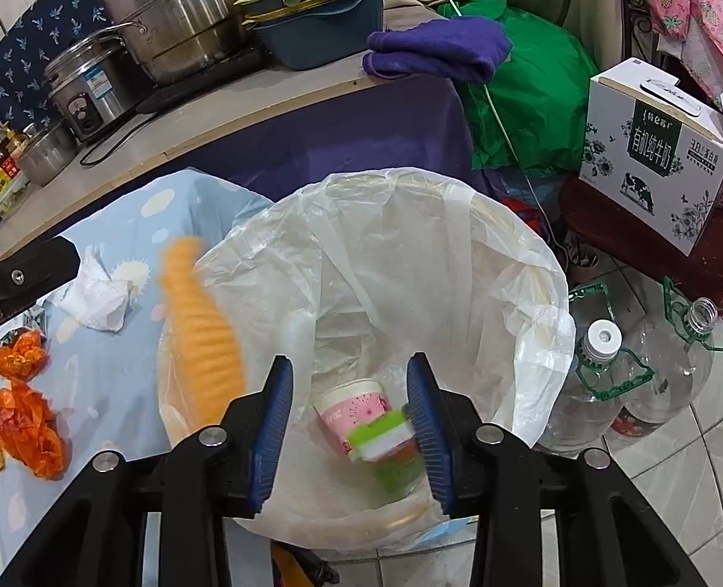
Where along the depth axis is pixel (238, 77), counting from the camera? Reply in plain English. 561 mm or so.
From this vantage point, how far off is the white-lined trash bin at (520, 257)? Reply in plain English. It's roughly 193 mm from the lens.
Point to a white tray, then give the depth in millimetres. I'd need a view that shows the white tray, and this one doesn't.
